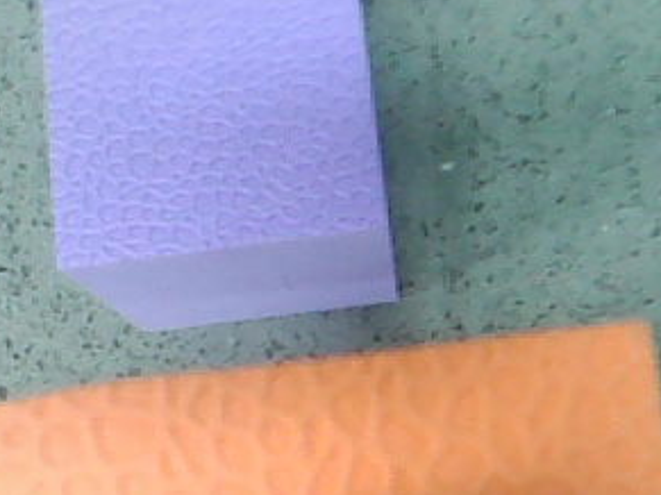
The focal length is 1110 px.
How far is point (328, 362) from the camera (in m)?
0.094
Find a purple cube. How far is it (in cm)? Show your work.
Pixel: (214, 132)
Endpoints: (50, 153), (373, 112)
Span in the image = sqrt((373 - 50)^2 + (153 - 112)^2) = 326 px
Real span: about 5.9 cm
Depth = focal length * real span / span in the image = 1110 * 5.9 / 326 = 20.1 cm
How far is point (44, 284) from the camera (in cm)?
26.1
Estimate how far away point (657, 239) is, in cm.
24.9
